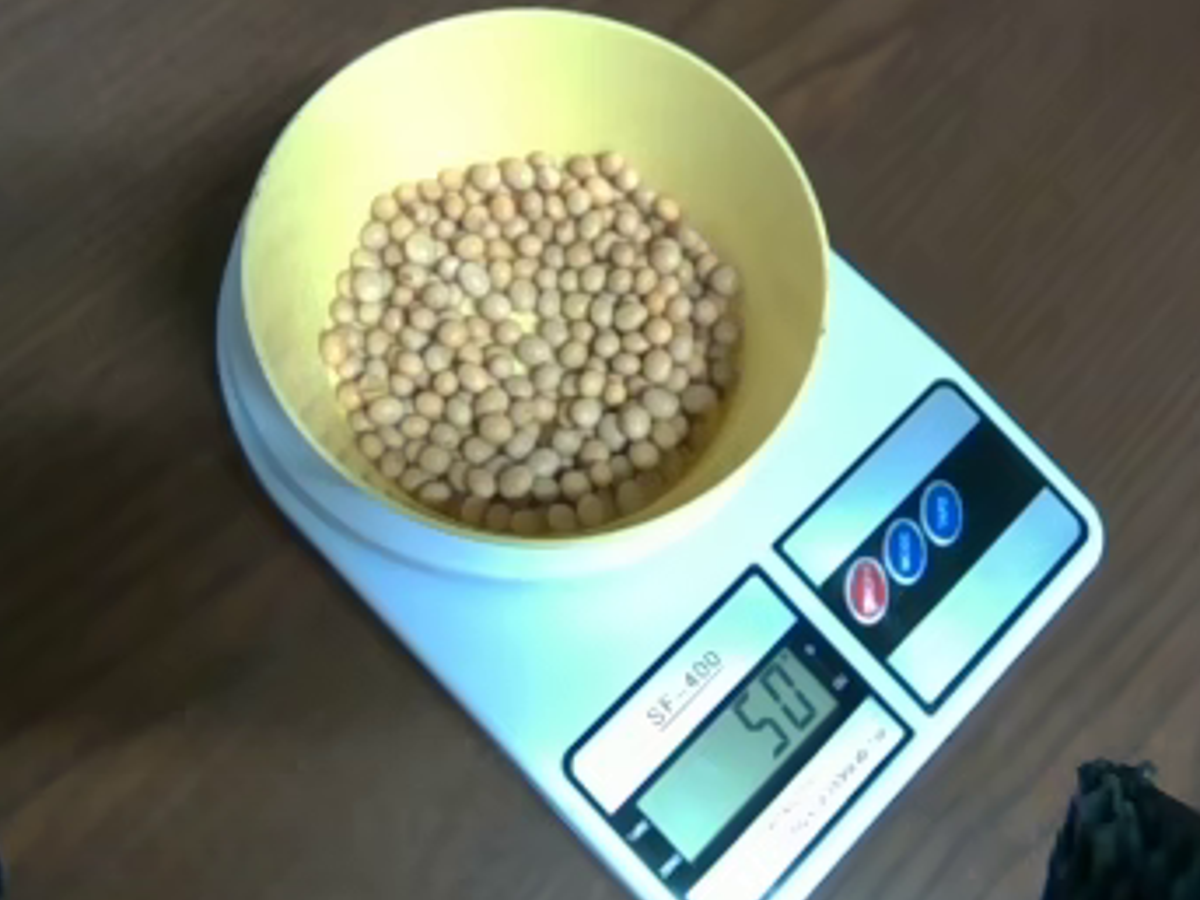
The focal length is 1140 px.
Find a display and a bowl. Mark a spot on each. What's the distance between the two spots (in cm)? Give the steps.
Display: pixel (767, 726), depth ≈ 26.9 cm
Bowl: pixel (502, 82), depth ≈ 26.8 cm
Offset in the image plane ≈ 16.5 cm
Depth offset = 26.9 - 26.8 = 0.1 cm
Straight-line distance = sqrt(offset in the image plane^2 + depth offset^2) = sqrt(16.5^2 + 0.1^2) = 16.5 cm
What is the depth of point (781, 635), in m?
0.276
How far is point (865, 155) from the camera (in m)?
0.344
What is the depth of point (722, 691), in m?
0.270
